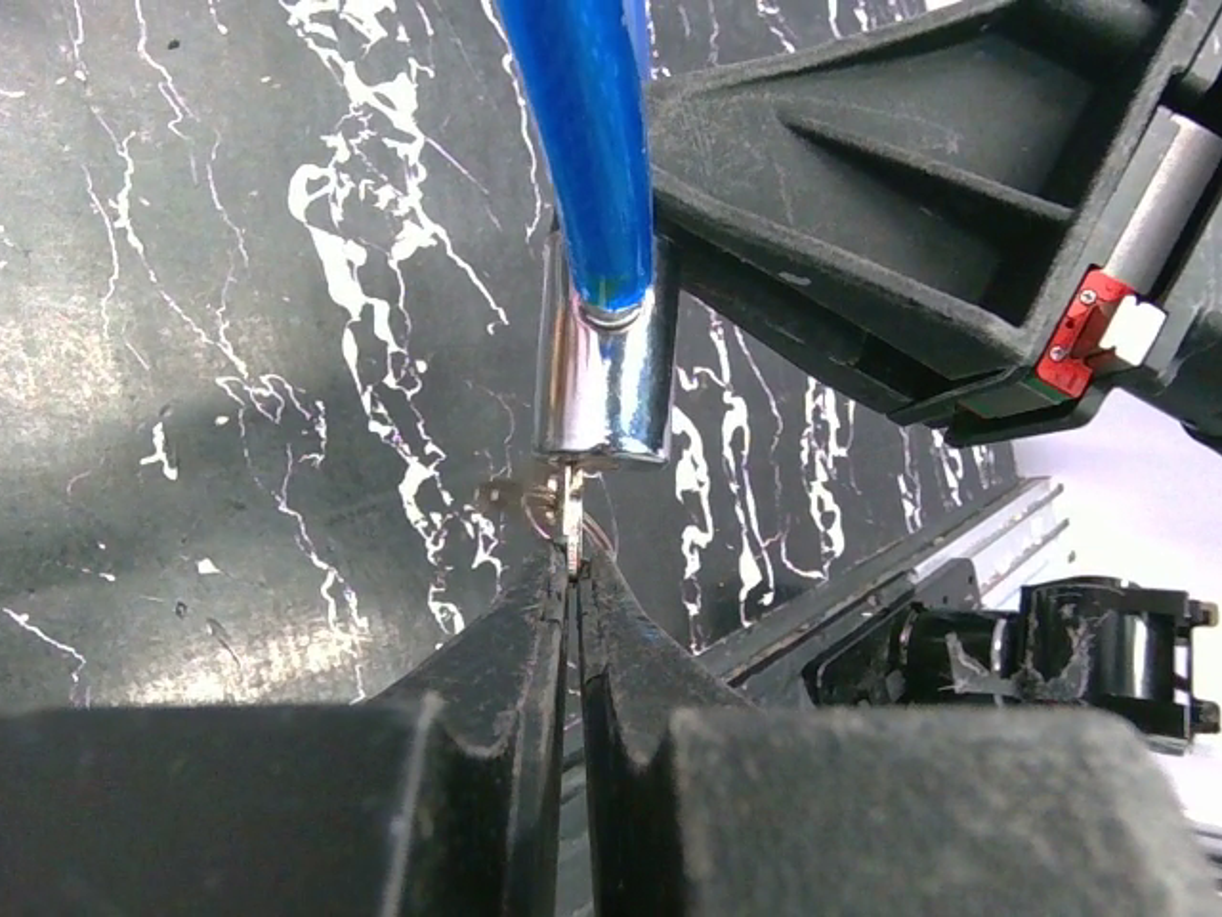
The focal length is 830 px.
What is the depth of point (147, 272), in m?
0.233
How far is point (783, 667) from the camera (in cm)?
41.3
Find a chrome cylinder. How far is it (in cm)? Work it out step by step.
Pixel: (602, 405)
Endpoints: (540, 347), (672, 355)
Span in pixels = √((672 - 540)² + (355 - 347)²) = 132 px
Physical span ≈ 2.2 cm
Depth = focal length · physical span / span in pixels = 830 · 2.2 / 132 = 13.8 cm
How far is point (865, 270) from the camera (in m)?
0.128
